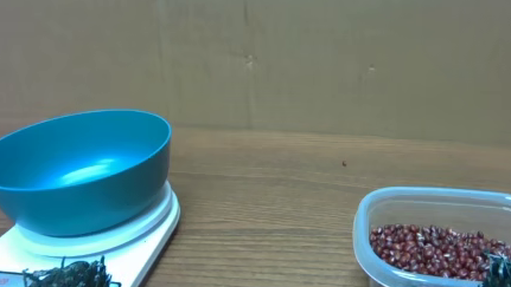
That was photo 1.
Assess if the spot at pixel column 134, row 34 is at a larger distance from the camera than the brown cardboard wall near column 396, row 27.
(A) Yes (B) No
(A)
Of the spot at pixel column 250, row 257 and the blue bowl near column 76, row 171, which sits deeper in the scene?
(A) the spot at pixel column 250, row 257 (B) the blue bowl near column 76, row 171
(B)
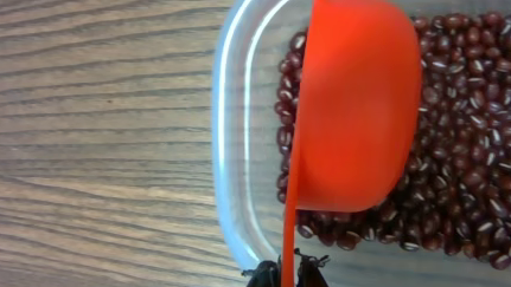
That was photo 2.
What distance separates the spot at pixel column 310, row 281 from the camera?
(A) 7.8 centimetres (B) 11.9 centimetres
(A)
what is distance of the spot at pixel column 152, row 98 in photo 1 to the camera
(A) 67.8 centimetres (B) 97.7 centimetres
(A)
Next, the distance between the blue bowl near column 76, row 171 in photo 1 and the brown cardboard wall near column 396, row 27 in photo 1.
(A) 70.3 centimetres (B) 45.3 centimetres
(B)
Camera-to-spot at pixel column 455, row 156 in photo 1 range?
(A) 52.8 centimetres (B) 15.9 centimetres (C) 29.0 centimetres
(A)
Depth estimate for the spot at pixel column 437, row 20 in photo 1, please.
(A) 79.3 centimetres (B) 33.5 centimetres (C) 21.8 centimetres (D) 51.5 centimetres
(D)
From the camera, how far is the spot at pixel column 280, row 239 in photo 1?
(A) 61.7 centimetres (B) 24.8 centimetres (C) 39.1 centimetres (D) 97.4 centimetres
(C)
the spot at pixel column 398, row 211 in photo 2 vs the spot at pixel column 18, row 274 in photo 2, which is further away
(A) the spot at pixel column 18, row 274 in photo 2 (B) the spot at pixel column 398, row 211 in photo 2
(A)
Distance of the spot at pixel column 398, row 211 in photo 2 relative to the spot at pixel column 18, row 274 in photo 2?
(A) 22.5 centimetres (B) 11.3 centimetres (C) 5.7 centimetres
(A)
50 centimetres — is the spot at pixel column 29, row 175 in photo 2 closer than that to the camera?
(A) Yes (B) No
(A)
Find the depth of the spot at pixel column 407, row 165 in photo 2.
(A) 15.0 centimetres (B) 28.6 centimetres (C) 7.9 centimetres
(A)
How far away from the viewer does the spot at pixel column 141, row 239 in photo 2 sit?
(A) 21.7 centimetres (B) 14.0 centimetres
(A)
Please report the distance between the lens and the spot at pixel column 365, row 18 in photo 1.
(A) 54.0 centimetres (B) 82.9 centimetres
(A)
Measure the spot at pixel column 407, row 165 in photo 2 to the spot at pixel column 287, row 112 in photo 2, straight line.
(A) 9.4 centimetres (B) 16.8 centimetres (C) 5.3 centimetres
(C)
